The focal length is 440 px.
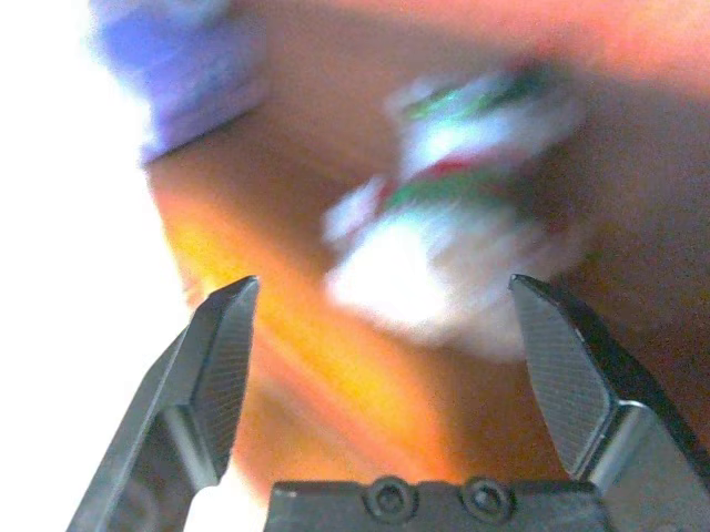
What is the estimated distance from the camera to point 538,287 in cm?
10.2

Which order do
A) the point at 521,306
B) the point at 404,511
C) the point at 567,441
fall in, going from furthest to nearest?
1. the point at 521,306
2. the point at 567,441
3. the point at 404,511

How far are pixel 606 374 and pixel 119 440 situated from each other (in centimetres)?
7.8

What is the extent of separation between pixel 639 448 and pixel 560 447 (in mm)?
19

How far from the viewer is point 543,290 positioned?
0.099 meters

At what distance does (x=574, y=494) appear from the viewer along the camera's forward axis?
6.1 centimetres

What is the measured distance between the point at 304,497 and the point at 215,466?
2.2 cm

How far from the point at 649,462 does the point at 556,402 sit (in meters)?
0.022

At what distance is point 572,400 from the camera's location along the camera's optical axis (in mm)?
80

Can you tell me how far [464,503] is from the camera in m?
0.062

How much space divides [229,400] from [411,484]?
0.125 feet

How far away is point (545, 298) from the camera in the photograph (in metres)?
0.095

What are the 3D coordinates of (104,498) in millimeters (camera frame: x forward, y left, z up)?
(59, 33, -32)

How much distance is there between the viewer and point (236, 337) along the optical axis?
3.62 inches

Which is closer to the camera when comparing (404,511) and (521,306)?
(404,511)

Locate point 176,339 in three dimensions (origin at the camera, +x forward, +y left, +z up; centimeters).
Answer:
(8.1, 3.2, -1.4)

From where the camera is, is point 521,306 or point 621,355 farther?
point 521,306

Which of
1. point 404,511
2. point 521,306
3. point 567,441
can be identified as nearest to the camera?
point 404,511

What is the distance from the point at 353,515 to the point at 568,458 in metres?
0.045

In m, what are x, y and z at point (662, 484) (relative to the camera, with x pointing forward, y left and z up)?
(0.064, -0.046, -0.032)

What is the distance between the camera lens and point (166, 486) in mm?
69

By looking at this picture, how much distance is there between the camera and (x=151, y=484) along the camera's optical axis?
0.215 feet

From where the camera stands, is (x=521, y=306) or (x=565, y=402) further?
(x=521, y=306)
